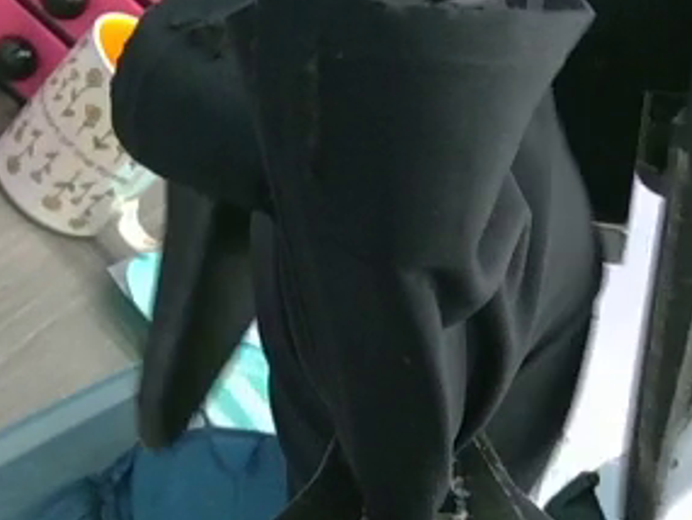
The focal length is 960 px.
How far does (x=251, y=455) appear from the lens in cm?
54.8

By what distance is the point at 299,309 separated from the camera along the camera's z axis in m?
0.100

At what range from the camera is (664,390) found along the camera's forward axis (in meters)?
0.162

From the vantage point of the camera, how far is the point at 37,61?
2.142ft

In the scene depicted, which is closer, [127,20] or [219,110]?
[219,110]

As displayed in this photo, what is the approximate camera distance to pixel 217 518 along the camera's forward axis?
1.681 ft

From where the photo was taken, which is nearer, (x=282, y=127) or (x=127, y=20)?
(x=282, y=127)

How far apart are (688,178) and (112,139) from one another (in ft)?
1.510

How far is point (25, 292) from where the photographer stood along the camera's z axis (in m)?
0.575

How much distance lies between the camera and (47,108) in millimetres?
588

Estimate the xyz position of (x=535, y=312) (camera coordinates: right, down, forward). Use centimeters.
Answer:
(2.5, 0.7, 12.6)

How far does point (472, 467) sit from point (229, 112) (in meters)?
0.048

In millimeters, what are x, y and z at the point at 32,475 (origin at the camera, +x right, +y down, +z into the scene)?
(-139, 96, 436)

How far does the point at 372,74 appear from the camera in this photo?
3.38 inches

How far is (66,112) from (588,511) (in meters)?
0.408

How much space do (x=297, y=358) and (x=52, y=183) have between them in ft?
1.705

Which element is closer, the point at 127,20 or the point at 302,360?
the point at 302,360

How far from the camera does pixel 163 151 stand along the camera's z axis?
0.112m

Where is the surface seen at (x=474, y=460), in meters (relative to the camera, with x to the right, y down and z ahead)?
(0.015, 0.023, 0.110)
